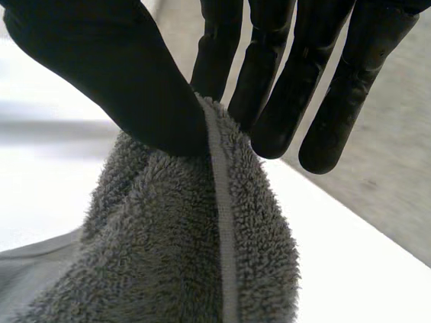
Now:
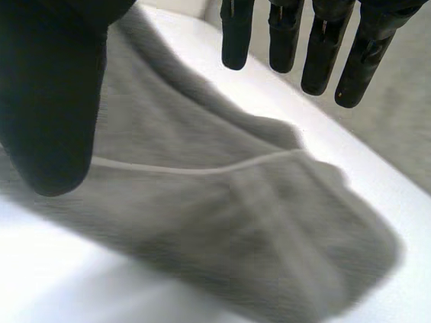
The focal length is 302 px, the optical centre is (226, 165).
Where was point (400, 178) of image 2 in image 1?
[324, 196]
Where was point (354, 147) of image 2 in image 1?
[282, 172]
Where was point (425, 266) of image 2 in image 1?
[339, 273]
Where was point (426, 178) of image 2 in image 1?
[346, 194]
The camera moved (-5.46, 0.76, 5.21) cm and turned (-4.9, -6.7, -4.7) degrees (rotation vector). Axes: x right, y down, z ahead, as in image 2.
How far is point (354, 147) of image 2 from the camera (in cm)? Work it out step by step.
In image 1: (282, 172)
Lens distortion: small
Corrected for the turn = (282, 172) rotated by (4.9, 6.7, 4.7) degrees = (320, 152)
Disparity in x = 320 - 354 = -34 px
Pixels from centre = 320 - 226 = 94 px
Depth = (focal length * move right - pixels from centre * move ahead) / disparity = (302 * (-5.46) - 94 * 5.21) / (-34) = (-1648.92 - 489.74) / (-34) = -2138.66 / (-34) = 62.9 cm
